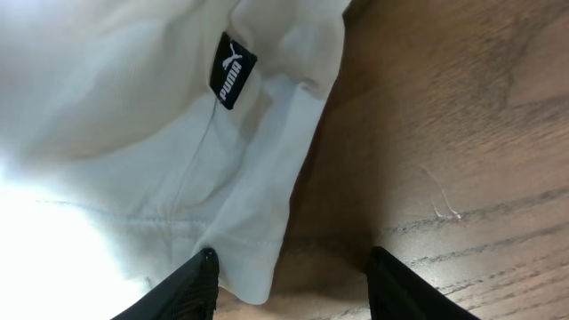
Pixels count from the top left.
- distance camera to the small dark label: 7.6 cm
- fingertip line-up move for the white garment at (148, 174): Left by 4.3 cm, up by 2.8 cm
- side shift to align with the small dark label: Left by 1.3 cm
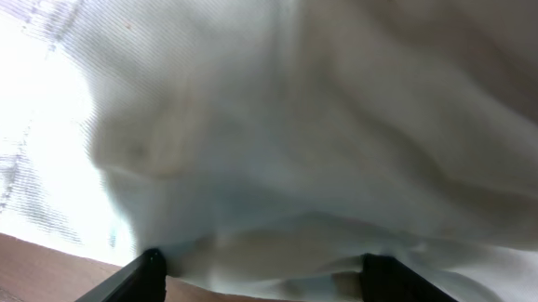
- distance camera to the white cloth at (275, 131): 7.9 cm
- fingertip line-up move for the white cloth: Right by 0.5 cm, up by 4.3 cm
